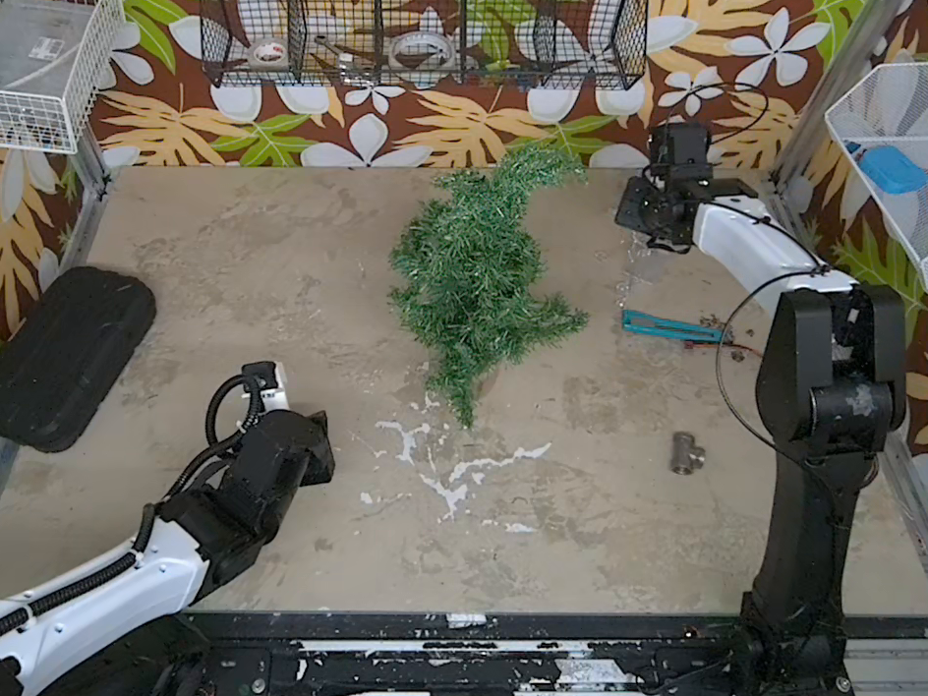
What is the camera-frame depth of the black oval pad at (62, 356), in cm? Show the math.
Real span ≈ 16.4 cm
Edge pixels: (12, 324), (111, 388)
Span in the image = √((111 − 12)² + (388 − 324)²) = 118 px
Focal length ≈ 720 px
Distance = focal length × real span / span in the image = 720 × 16.4 / 118 = 100.1 cm
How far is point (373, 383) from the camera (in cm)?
98.5
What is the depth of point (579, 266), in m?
1.108
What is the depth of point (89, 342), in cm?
94.9
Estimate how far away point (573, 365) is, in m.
1.000
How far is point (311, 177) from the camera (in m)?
1.237
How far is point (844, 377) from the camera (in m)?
0.582
